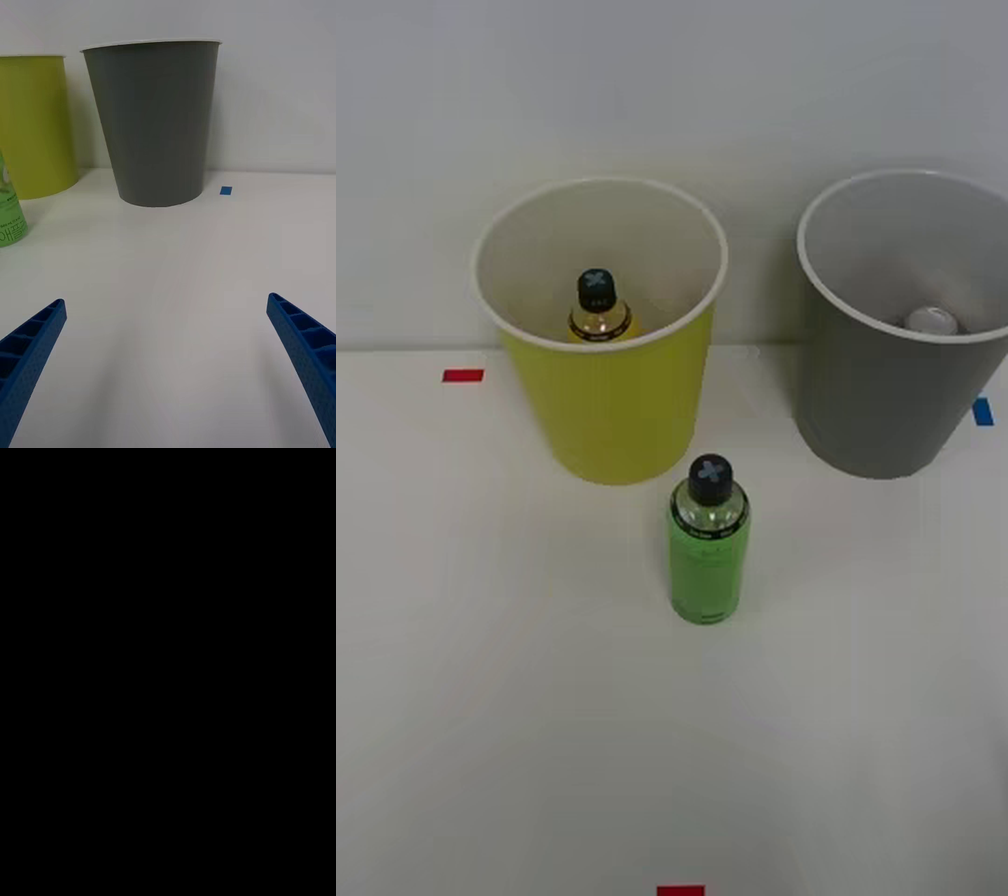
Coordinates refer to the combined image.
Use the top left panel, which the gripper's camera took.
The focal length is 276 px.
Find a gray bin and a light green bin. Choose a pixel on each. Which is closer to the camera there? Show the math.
Gray bin: pixel (155, 119), depth ≈ 37.8 cm
Light green bin: pixel (35, 122), depth ≈ 45.1 cm
Depths: 37.8 < 45.1
Answer: gray bin
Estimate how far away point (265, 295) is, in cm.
27.3
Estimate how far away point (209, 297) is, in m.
0.276
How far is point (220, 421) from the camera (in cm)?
17.9
